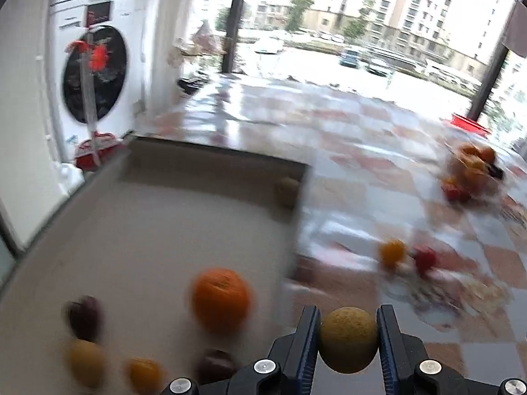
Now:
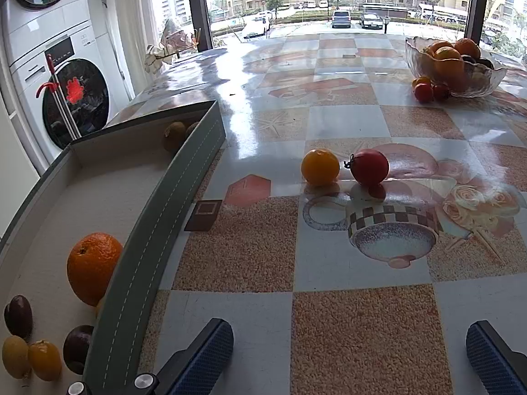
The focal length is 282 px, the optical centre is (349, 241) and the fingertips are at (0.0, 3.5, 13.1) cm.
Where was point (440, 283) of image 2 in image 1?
[464, 343]
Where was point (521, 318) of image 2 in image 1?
[506, 369]
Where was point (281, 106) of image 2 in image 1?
[344, 177]
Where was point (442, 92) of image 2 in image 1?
[465, 196]
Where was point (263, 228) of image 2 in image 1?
[354, 291]
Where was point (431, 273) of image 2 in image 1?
[459, 337]
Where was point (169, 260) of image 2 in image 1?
[282, 301]
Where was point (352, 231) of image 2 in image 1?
[413, 304]
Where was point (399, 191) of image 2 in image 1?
[439, 279]
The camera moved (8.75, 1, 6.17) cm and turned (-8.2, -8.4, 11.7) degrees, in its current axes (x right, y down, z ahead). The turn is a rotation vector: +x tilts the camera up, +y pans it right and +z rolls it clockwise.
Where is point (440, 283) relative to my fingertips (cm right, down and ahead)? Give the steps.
In image 1: (464, 343)
Lens distortion: too large to triangulate
Estimated depth ~ 13.1 cm
Right of the camera ~ 4.5 cm
Down from the camera ~ 2.0 cm
From the fingertips = (right, down, depth) - fingertips = (4.5, 2.0, 13.1) - (0.0, 3.5, 13.1) = (4.5, -1.5, 0.0) cm
Between the fingers? maybe
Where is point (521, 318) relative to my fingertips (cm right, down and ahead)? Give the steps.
In image 1: (506, 369)
Lens distortion: too large to triangulate
Estimated depth ~ 11.7 cm
Right of the camera ~ 8.6 cm
Down from the camera ~ 3.8 cm
From the fingertips = (right, down, depth) - fingertips = (8.6, 3.8, 11.7) - (0.0, 3.5, 13.1) = (8.6, 0.3, -1.4) cm
Between the fingers? no
